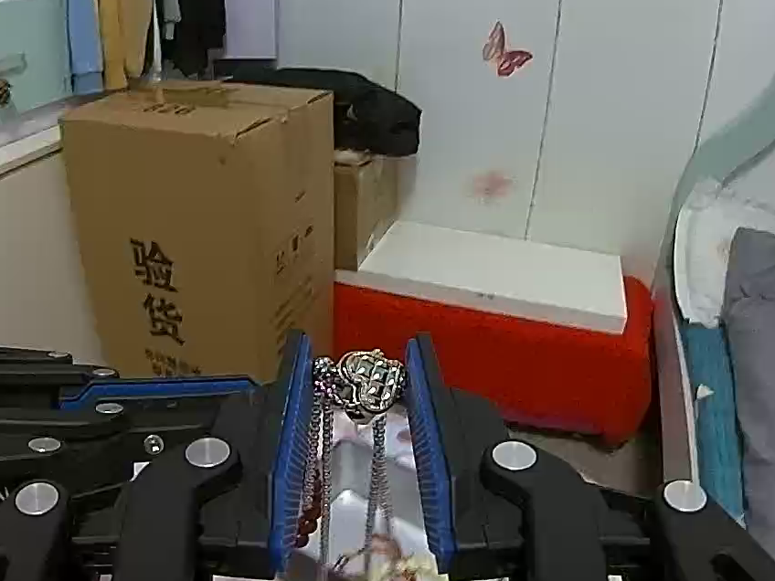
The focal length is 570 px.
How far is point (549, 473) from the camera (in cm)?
7.3
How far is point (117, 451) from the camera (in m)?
0.108
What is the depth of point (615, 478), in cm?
112.7
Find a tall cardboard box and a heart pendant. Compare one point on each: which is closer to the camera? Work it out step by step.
Tall cardboard box: at (202, 225), depth ≈ 90.5 cm
Heart pendant: at (371, 380), depth ≈ 12.2 cm
Comparison: 12.2 < 90.5
Closer to the camera: heart pendant
